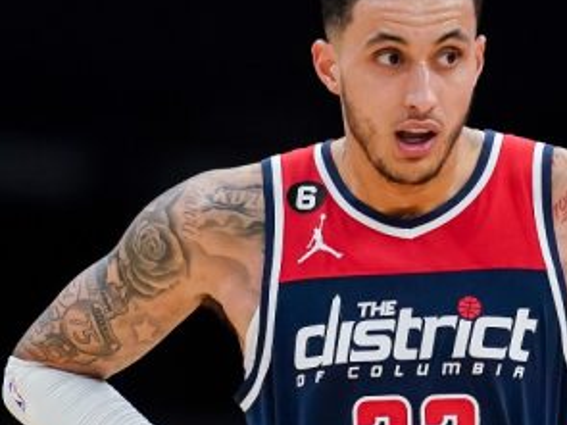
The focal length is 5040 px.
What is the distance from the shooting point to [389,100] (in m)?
10.7

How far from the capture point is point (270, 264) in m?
11.0

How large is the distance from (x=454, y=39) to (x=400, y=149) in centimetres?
27

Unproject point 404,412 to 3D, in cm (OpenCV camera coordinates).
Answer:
(26, 43, 1073)

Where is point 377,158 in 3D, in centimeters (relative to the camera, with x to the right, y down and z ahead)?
(20, -12, 1090)

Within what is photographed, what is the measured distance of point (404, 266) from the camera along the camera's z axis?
10.9 meters

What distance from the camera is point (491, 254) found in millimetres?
10913

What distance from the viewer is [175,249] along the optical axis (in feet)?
37.0

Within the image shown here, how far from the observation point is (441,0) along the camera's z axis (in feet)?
35.1

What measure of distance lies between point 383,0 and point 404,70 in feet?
0.51

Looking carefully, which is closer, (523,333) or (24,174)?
(523,333)

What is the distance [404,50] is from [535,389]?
78cm

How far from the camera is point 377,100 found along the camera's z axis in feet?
35.4

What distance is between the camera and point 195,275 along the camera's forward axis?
11.2m

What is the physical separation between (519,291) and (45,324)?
136cm

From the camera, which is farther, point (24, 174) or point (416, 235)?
point (24, 174)

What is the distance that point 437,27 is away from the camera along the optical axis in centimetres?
1066

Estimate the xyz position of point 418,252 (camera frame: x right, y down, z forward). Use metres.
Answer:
(0.29, 0.09, 10.96)

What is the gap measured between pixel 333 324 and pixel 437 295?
0.23 metres

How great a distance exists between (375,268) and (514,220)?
12.8 inches

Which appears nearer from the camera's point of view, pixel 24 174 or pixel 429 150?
pixel 429 150
